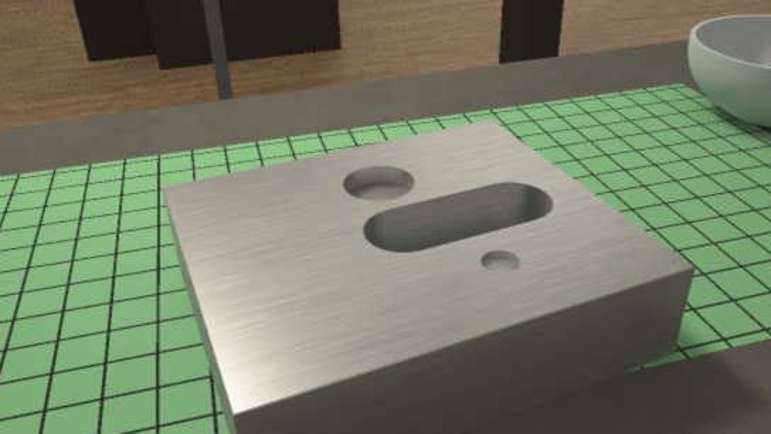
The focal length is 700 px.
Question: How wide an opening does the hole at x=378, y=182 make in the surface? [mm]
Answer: ~38 mm.

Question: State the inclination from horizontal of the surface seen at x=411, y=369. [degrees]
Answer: ~90 degrees.

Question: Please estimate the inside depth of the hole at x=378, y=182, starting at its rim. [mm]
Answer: ~10 mm.

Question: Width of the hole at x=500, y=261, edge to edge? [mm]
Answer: ~17 mm.

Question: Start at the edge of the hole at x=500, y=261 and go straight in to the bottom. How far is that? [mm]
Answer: ~3 mm.

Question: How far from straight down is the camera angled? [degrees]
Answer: ~58 degrees.

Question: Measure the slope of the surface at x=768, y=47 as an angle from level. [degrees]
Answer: ~67 degrees.

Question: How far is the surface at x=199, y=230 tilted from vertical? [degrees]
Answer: ~90 degrees.

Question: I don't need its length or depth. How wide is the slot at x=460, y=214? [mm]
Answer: ~40 mm.

